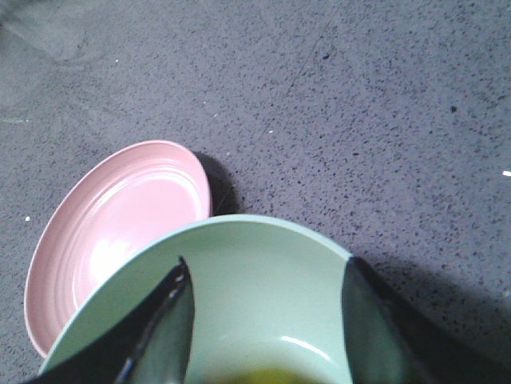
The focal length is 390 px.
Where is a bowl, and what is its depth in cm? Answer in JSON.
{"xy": [263, 256], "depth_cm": 19.1}
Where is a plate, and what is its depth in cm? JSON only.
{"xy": [127, 208], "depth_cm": 37.0}
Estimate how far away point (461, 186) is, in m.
0.241
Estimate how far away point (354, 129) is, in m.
0.300
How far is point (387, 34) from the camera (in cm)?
33.5
